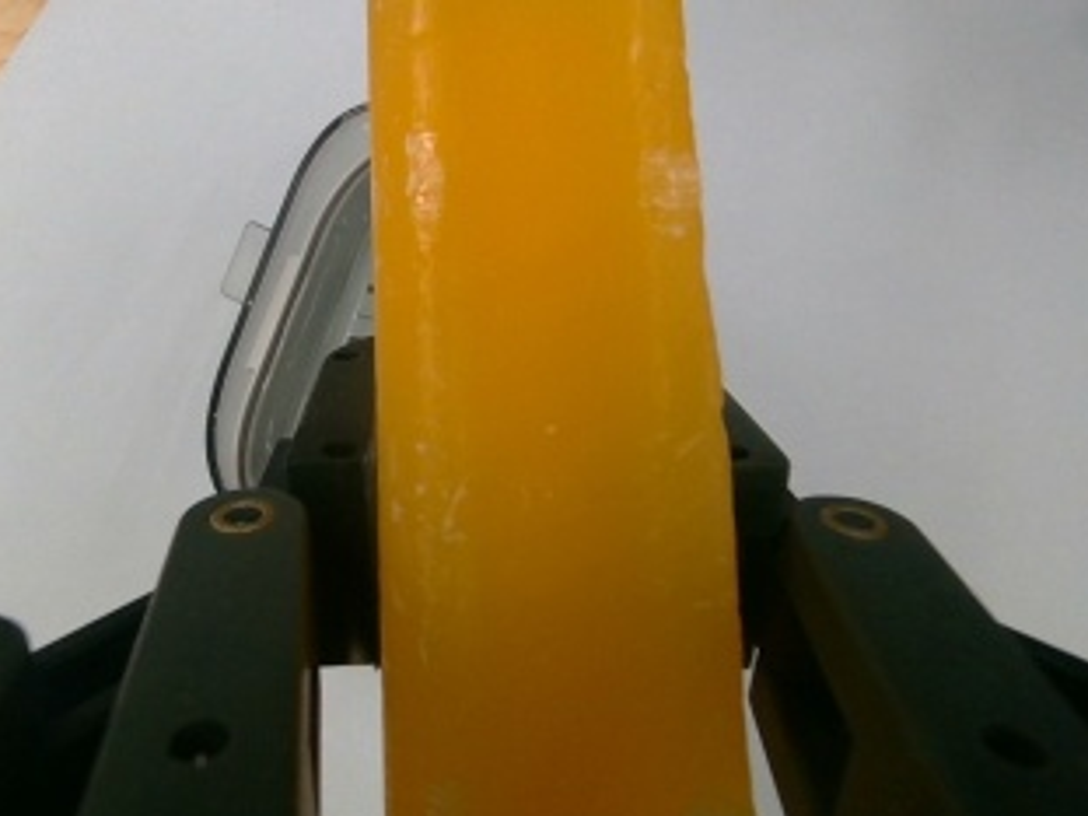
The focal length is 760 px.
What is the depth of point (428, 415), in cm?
7.4
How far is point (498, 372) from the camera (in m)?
0.074
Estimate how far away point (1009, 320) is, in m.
0.233
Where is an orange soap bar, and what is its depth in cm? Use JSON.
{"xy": [554, 509], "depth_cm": 7.2}
